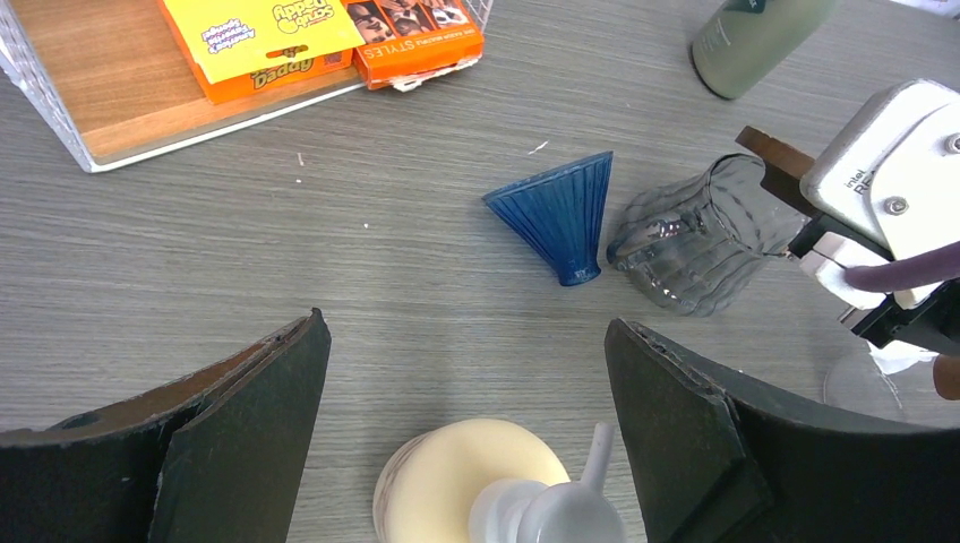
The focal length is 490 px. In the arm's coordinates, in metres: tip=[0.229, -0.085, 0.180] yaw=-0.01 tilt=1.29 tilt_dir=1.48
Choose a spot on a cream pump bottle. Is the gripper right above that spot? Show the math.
Cream pump bottle: pixel (476, 487)
Spot straight below the gripper: (398, 408)
Error right in the image ~ 0.016 m
Error up in the image ~ -0.044 m
Image right, in the arm's axes = (cos(yaw), sin(yaw)) = (cos(-0.01), sin(-0.01)) = (1.000, -0.010)
Image up, in the arm's axes = (-sin(yaw), cos(yaw)) = (0.010, 1.000)
Move = error right * image right + error up * image up = 0.016 * (1.000, -0.010) + (-0.044) * (0.010, 1.000) = (0.016, -0.044) m
Target = tip + move = (0.229, -0.085) + (0.016, -0.044) = (0.245, -0.129) m
Distance to move = sqrt(0.016**2 + (-0.044)**2) = 0.047 m
Lined up (within 0.02 m)? 0.047 >= 0.02, so no
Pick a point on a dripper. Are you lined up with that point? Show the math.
Dripper: pixel (555, 215)
Spot straight below the gripper: (398, 408)
Error right in the image ~ 0.091 m
Error up in the image ~ 0.124 m
Image right, in the arm's axes = (cos(yaw), sin(yaw)) = (cos(-0.01), sin(-0.01)) = (1.000, -0.010)
Image up, in the arm's axes = (-sin(yaw), cos(yaw)) = (0.010, 1.000)
Move = error right * image right + error up * image up = 0.091 * (1.000, -0.010) + 0.124 * (0.010, 1.000) = (0.092, 0.123) m
Target = tip + move = (0.229, -0.085) + (0.092, 0.123) = (0.321, 0.038) m
Distance to move = sqrt(0.092**2 + 0.123**2) = 0.154 m
Lined up (within 0.02 m)? 0.154 >= 0.02, so no
